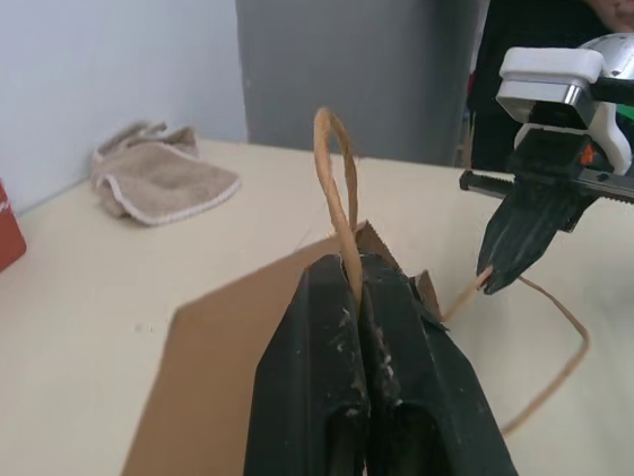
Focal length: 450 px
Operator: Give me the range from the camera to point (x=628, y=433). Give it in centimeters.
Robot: 30.2
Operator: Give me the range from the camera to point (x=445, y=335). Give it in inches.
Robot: 2.7
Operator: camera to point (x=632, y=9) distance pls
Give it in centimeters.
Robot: 77.6
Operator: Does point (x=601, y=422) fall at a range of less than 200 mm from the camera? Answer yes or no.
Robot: No.
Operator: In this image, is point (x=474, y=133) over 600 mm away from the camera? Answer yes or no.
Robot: Yes.
